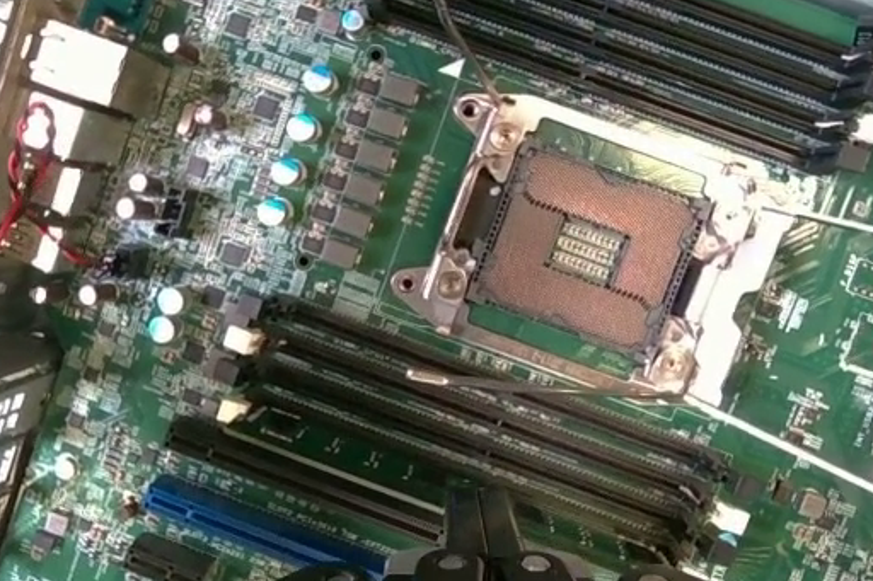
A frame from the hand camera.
I want to know how far the green motherboard is from the camera. Use centimeters.
20.6 cm or so.
Estimate depth: the bare CPU socket. Use centimeters.
20.4 cm, roughly.
Does the bare CPU socket fit in 14 cm of space side to side? (yes/no)
Yes
